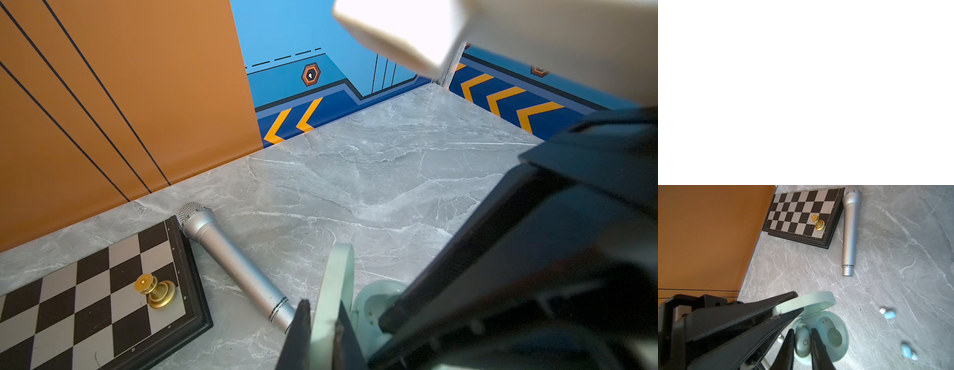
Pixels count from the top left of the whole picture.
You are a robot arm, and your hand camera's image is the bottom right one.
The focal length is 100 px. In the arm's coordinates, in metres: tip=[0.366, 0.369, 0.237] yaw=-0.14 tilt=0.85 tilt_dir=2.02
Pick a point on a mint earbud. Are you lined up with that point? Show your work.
Mint earbud: at (802, 343)
Going straight down, the gripper lands at: (801, 333)
Error right in the image ≈ 0.004 m
Error up in the image ≈ -0.007 m
Image right, in the arm's axes = (cos(yaw), sin(yaw)) = (cos(-0.14), sin(-0.14)) = (0.990, -0.140)
Image up, in the arm's axes = (-sin(yaw), cos(yaw)) = (0.140, 0.990)
Move = error right × image right + error up × image up = 0.004 × (0.990, -0.140) + (-0.007) × (0.140, 0.990) = (0.003, -0.007) m
Target = tip + move = (0.366, 0.369) + (0.003, -0.007) = (0.369, 0.362) m
Length of the move = √(0.003² + (-0.007)²) = 0.008 m
Lined up (within 0.02 m)? 0.008 < 0.02, so yes
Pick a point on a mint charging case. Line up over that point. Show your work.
Mint charging case: at (844, 339)
Going straight down, the gripper lands at: (801, 333)
Error right in the image ≈ 0.035 m
Error up in the image ≈ -0.003 m
Image right, in the arm's axes = (cos(yaw), sin(yaw)) = (cos(-0.14), sin(-0.14)) = (0.990, -0.140)
Image up, in the arm's axes = (-sin(yaw), cos(yaw)) = (0.140, 0.990)
Move = error right × image right + error up × image up = 0.035 × (0.990, -0.140) + (-0.003) × (0.140, 0.990) = (0.034, -0.008) m
Target = tip + move = (0.366, 0.369) + (0.034, -0.008) = (0.400, 0.361) m
Length of the move = √(0.034² + (-0.008)²) = 0.035 m
Lined up before moving (within 0.02 m)? 0.035 ≥ 0.02, so no
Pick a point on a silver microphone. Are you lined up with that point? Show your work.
Silver microphone: at (849, 233)
Going straight down, the gripper lands at: (801, 333)
Error right in the image ≈ 0.033 m
Error up in the image ≈ 0.184 m
Image right, in the arm's axes = (cos(yaw), sin(yaw)) = (cos(-0.14), sin(-0.14)) = (0.990, -0.140)
Image up, in the arm's axes = (-sin(yaw), cos(yaw)) = (0.140, 0.990)
Move = error right × image right + error up × image up = 0.033 × (0.990, -0.140) + 0.184 × (0.140, 0.990) = (0.058, 0.178) m
Target = tip + move = (0.366, 0.369) + (0.058, 0.178) = (0.424, 0.547) m
Length of the move = √(0.058² + 0.178²) = 0.187 m
Lined up (within 0.02 m)? 0.187 ≥ 0.02, so no
